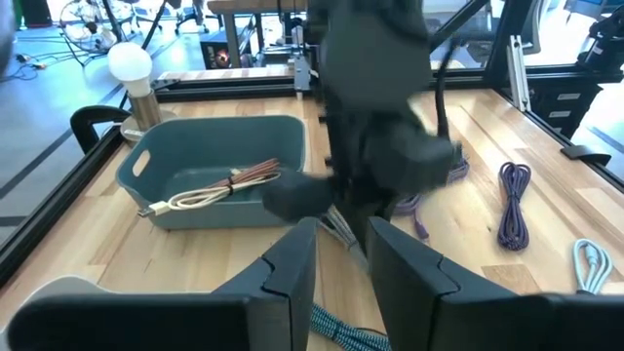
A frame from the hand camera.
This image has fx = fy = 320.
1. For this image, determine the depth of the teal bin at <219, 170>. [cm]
46.5 centimetres
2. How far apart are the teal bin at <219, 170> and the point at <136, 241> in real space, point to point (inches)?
5.8 inches
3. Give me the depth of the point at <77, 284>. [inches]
9.8 inches
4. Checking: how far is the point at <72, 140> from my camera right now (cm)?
225.6 centimetres
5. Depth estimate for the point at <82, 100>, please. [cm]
280.2 centimetres
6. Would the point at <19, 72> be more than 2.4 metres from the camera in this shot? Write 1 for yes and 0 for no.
1
